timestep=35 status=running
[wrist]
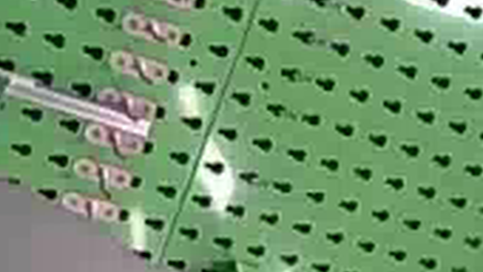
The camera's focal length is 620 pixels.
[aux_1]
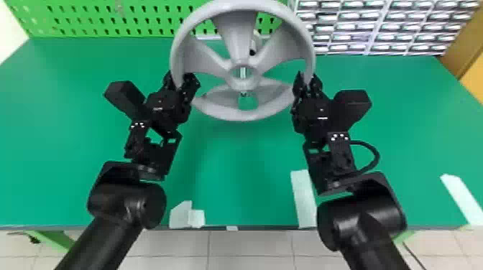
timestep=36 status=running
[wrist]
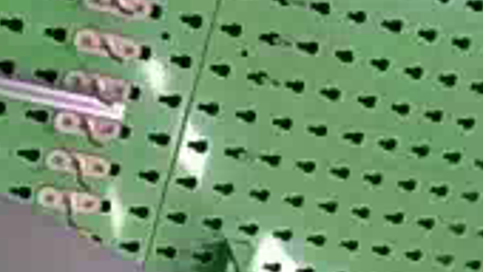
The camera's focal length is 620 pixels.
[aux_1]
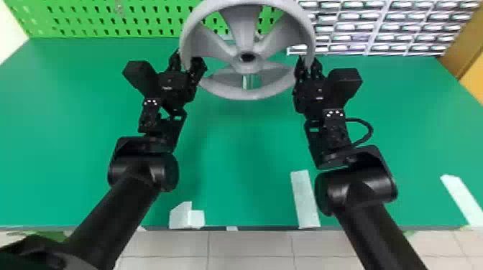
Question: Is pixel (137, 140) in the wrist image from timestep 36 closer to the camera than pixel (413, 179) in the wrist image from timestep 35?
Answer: yes

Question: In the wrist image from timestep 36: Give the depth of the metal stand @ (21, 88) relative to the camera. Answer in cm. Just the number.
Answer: 65.5

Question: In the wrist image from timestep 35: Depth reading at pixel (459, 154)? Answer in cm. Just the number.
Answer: 90.6

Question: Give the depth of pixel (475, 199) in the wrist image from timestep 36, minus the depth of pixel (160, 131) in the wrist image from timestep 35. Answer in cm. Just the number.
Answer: 14.2

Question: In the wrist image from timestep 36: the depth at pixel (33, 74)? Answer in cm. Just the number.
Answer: 67.1

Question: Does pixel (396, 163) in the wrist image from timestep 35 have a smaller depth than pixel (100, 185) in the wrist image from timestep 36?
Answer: no

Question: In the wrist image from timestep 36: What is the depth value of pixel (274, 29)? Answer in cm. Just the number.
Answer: 74.4

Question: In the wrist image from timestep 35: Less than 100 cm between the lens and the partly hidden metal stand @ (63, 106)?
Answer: yes

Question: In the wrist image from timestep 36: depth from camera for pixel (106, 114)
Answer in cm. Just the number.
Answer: 69.3

